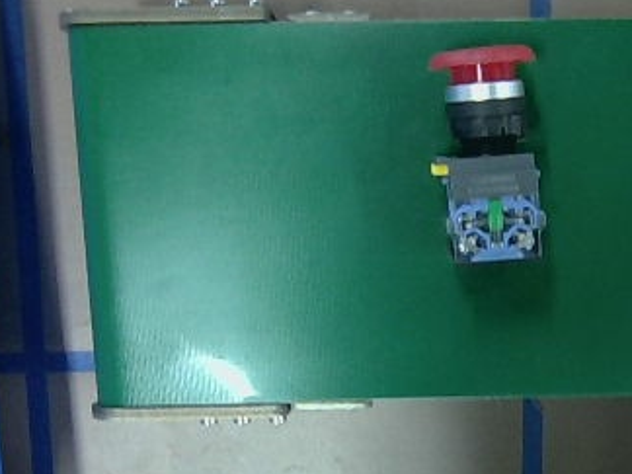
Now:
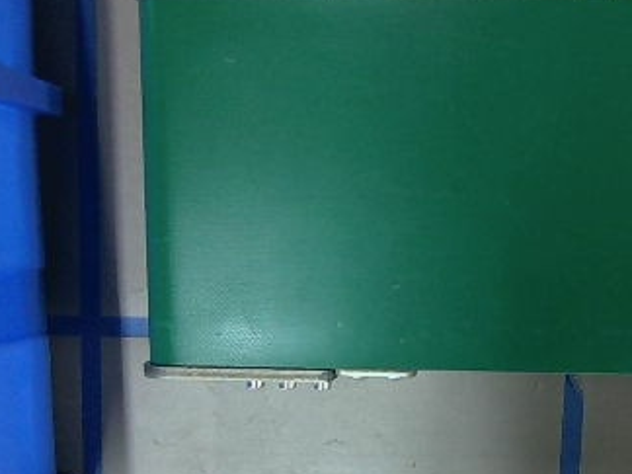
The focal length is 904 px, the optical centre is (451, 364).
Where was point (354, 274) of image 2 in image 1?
[303, 306]
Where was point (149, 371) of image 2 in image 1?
[97, 412]
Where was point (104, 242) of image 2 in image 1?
[45, 276]
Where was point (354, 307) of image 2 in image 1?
[305, 339]
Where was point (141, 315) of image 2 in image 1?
[87, 350]
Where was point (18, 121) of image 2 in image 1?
out of view
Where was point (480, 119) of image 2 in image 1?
[426, 145]
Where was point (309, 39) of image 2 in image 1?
[246, 69]
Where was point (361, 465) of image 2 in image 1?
out of view
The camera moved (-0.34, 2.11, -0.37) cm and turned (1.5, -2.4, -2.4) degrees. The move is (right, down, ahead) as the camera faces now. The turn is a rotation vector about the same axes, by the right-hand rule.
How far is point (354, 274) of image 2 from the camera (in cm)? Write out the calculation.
In image 1: (303, 306)
Lens distortion: small
Corrected for the turn = (303, 306) rotated by (-1.5, 2.4, 2.4) degrees = (344, 325)
Parallax in y = 325 - 274 = 51 px
Pixels from centre = 325 - 364 = -39 px
Depth = (focal length * move down - pixels from centre * move ahead) / parallax = (904 * 2.11 - (-39) * (-0.37)) / 51 = (1907.44 - 14.43) / 51 = 1893.01 / 51 = 37.1 cm
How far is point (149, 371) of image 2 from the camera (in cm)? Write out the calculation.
In image 1: (97, 412)
Lens distortion: small
Corrected for the turn = (97, 412) rotated by (-1.5, 2.4, 2.4) degrees = (137, 421)
Parallax in y = 421 - 371 = 50 px
Pixels from centre = 421 - 364 = 57 px
Depth = (focal length * move down - pixels from centre * move ahead) / parallax = (904 * 2.11 - 57 * (-0.37)) / 50 = (1907.44 - (-21.09)) / 50 = 1928.53 / 50 = 38.6 cm
